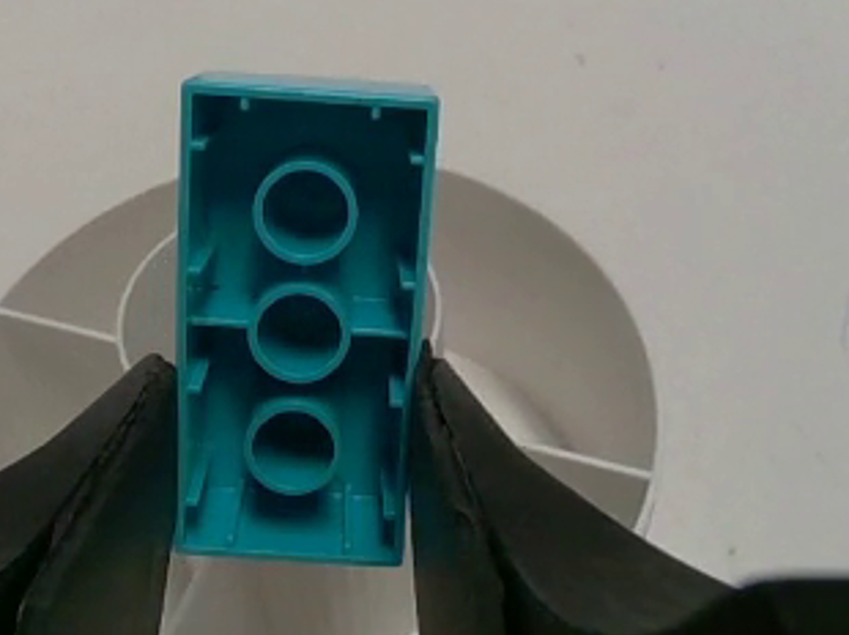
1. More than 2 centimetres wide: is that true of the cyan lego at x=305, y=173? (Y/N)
Y
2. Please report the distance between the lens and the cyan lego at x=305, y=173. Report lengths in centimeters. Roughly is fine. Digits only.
13
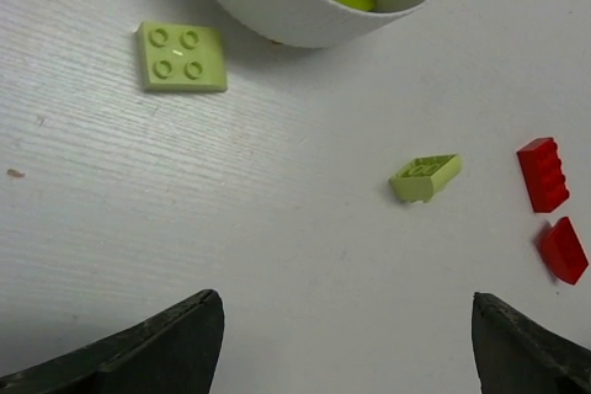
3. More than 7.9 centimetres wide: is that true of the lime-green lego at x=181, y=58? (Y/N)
N
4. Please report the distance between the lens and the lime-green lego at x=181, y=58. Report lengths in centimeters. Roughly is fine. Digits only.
26
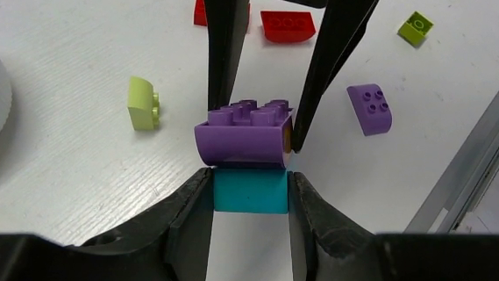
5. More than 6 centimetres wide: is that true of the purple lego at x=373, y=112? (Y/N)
N
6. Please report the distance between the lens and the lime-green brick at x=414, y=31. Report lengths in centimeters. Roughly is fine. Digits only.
45
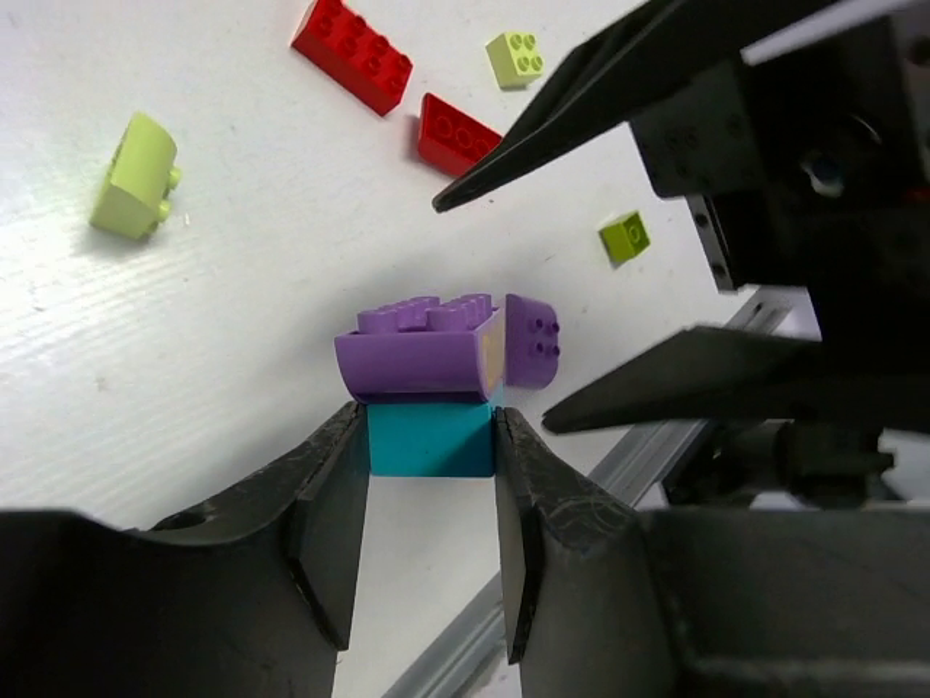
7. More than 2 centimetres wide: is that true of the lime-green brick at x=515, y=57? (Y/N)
Y
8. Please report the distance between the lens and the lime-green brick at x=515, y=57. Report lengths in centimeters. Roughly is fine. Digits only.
41
